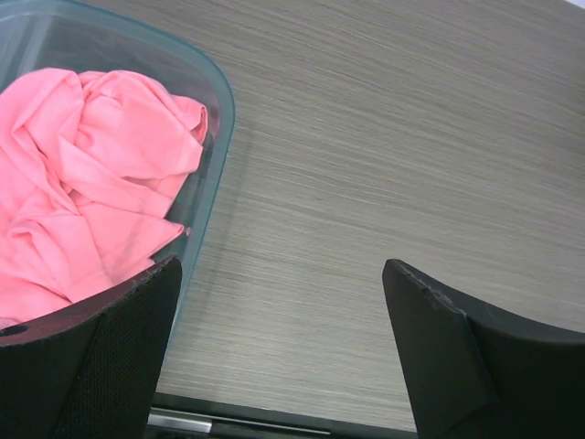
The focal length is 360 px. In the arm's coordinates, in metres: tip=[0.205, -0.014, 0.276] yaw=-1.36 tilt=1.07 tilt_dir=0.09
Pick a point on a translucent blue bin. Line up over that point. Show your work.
Translucent blue bin: at (64, 34)
Going straight down, the gripper lands at: (234, 279)
Error right in the picture ≈ -0.188 m
Error up in the picture ≈ 0.250 m
Picture right, in the arm's axes = (cos(yaw), sin(yaw)) = (cos(-1.36), sin(-1.36)) = (0.209, -0.978)
Picture up, in the arm's axes = (-sin(yaw), cos(yaw)) = (0.978, 0.209)
Move = error right × picture right + error up × picture up = -0.188 × (0.209, -0.978) + 0.250 × (0.978, 0.209) = (0.205, 0.236) m
New position = tip + move = (0.205, -0.014) + (0.205, 0.236) = (0.410, 0.222) m
Length of the move = √(0.205² + 0.236²) = 0.313 m
Lined up already (within 0.02 m)? 0.313 ≥ 0.02, so no
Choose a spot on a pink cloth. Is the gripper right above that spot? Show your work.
Pink cloth: at (101, 148)
Going straight down, the gripper lands at: (234, 279)
Error right in the picture ≈ -0.140 m
Error up in the picture ≈ 0.126 m
Picture right, in the arm's axes = (cos(yaw), sin(yaw)) = (cos(-1.36), sin(-1.36)) = (0.209, -0.978)
Picture up, in the arm's axes = (-sin(yaw), cos(yaw)) = (0.978, 0.209)
Move = error right × picture right + error up × picture up = -0.140 × (0.209, -0.978) + 0.126 × (0.978, 0.209) = (0.094, 0.163) m
New position = tip + move = (0.205, -0.014) + (0.094, 0.163) = (0.299, 0.149) m
Length of the move = √(0.094² + 0.163²) = 0.188 m
Lined up (within 0.02 m)? 0.188 ≥ 0.02, so no
